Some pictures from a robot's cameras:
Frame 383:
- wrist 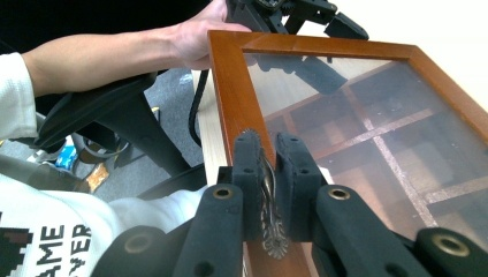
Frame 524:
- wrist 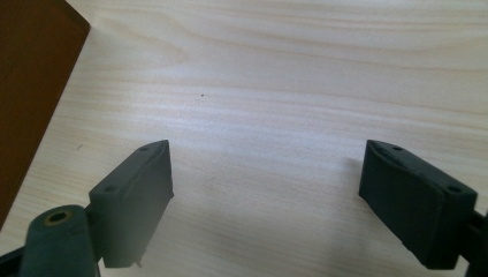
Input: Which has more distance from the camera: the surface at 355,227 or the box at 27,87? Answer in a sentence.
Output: Between the box at 27,87 and the surface at 355,227, the more distant from the lens is the box at 27,87.
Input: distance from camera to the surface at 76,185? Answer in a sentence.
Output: The surface at 76,185 has a depth from the camera of 141 mm.
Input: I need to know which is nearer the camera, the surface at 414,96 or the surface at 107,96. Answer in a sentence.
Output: In this photo, of the surface at 414,96 and the surface at 107,96, the one closer to the camera is the surface at 414,96.
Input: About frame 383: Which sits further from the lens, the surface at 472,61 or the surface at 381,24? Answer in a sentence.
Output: Looking at the surface at 381,24 and the surface at 472,61, the one further back is the surface at 381,24.
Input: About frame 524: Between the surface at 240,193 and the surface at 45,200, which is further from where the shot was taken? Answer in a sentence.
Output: Comparing how far the surface at 45,200 and the surface at 240,193 are from the camera, the farther is the surface at 45,200.
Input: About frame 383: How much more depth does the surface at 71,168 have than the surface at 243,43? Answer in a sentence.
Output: From the viewpoint, the surface at 71,168 is farther than the surface at 243,43 by approximately 1541 mm.
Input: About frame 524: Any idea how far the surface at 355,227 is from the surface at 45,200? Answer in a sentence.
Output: The direct distance between the surface at 355,227 and the surface at 45,200 works out to 167 mm.
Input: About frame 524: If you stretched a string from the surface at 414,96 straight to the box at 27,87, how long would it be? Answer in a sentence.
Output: The surface at 414,96 and the box at 27,87 sit about 211 mm from each other.
